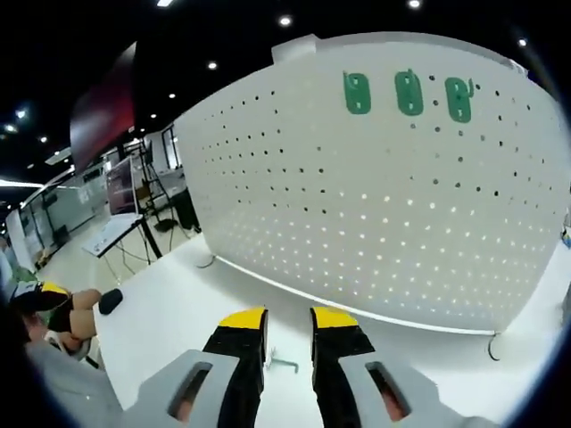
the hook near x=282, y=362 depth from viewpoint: 21.5 cm.
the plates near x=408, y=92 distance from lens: 11.7 cm.
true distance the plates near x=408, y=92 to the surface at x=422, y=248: 16.7 cm.
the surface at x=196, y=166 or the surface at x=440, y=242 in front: The surface at x=440, y=242.
